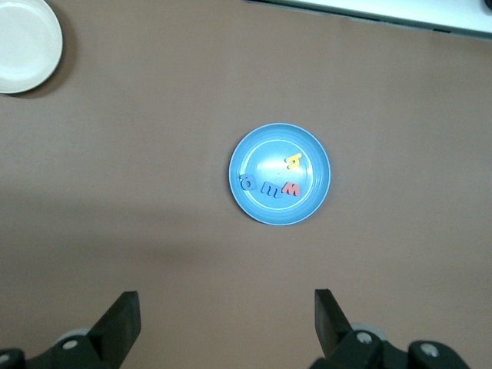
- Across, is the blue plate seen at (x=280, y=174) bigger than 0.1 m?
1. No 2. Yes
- 2
